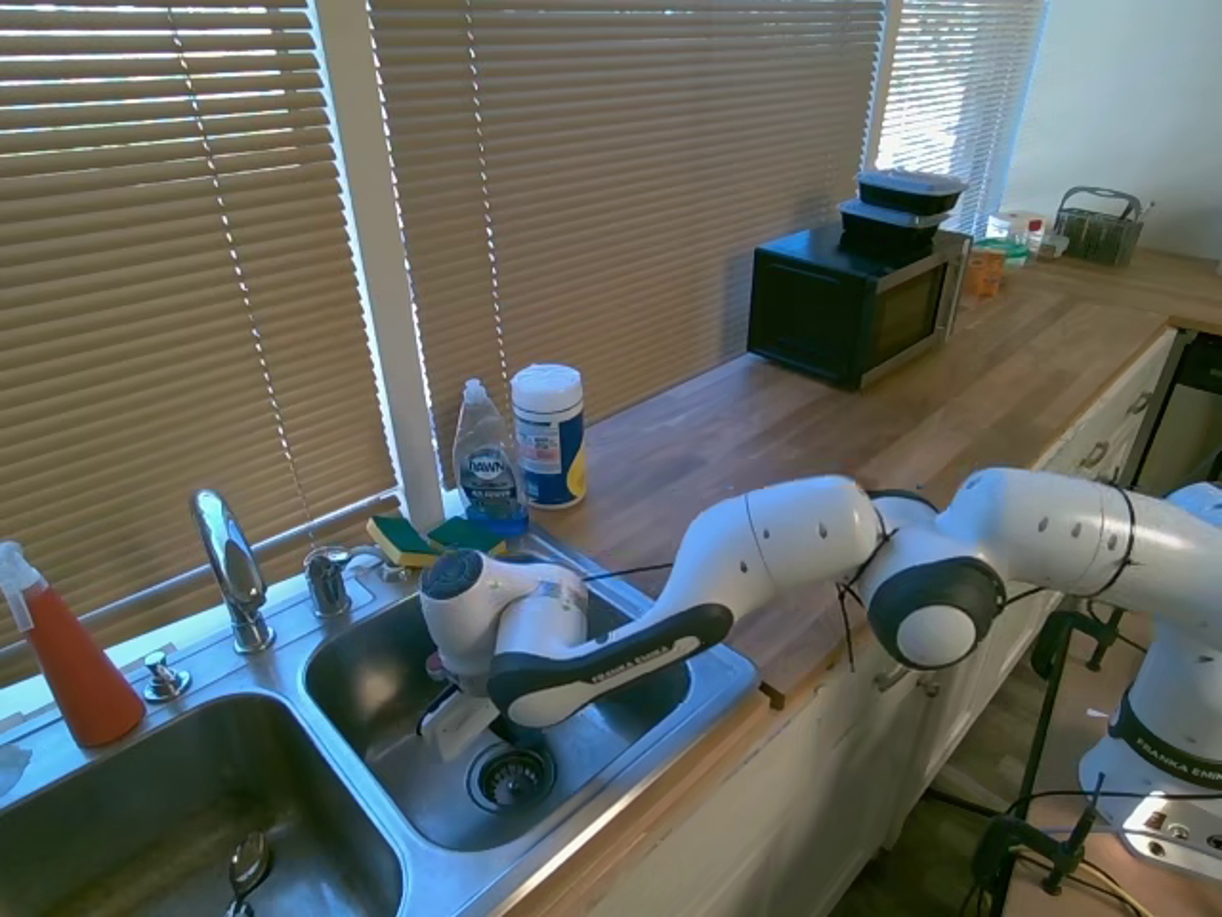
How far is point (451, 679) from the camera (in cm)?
89.1
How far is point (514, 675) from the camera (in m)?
0.749
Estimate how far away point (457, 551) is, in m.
0.835
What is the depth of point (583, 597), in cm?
85.1
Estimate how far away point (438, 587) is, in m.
0.801
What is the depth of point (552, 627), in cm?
79.0
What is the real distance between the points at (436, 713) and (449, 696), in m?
0.024
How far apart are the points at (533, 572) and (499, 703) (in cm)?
14.3
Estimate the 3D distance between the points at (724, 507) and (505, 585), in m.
0.245
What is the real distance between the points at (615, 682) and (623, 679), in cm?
0.9
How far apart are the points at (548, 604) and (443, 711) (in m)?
0.203
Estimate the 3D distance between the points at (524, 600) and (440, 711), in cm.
18.9
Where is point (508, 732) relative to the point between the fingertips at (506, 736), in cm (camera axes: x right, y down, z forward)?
0.6, -1.3, -2.2
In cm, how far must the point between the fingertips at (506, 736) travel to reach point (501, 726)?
5.1
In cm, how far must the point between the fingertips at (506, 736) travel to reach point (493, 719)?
7.9
